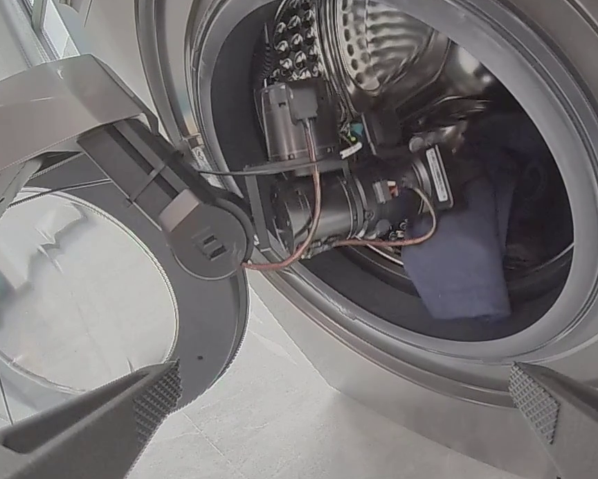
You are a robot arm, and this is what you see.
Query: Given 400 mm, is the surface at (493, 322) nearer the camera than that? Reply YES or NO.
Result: YES
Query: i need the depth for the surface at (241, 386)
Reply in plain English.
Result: Close to 812 mm.
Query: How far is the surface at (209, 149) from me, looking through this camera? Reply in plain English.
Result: That's 327 mm.
